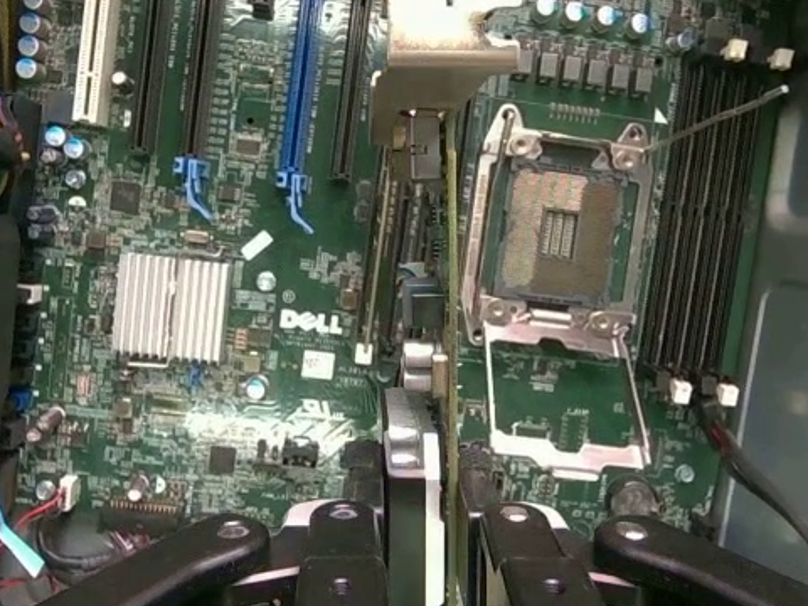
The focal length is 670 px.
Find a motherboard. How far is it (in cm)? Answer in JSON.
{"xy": [238, 265], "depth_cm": 27.7}
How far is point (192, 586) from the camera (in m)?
0.09
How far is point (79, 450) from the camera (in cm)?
27.8
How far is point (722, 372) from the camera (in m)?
0.29
